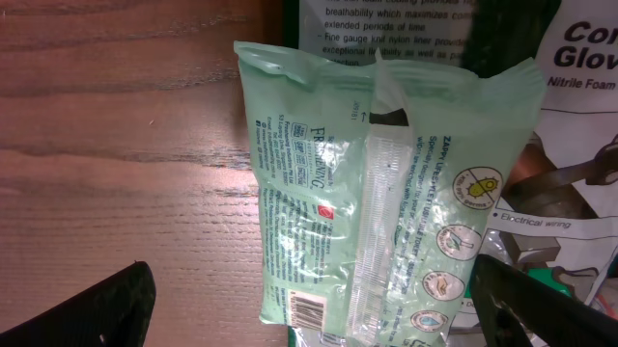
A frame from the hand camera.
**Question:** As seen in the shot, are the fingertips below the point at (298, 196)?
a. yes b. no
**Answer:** a

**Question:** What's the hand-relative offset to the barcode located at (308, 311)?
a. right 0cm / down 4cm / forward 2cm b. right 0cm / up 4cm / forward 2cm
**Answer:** a

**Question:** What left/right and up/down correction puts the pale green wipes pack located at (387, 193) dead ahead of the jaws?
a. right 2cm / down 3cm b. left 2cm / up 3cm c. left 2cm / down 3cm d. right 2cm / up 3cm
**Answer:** d

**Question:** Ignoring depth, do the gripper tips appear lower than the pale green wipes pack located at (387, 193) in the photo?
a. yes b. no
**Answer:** a

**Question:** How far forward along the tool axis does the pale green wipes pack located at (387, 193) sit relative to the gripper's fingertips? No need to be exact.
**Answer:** 1cm

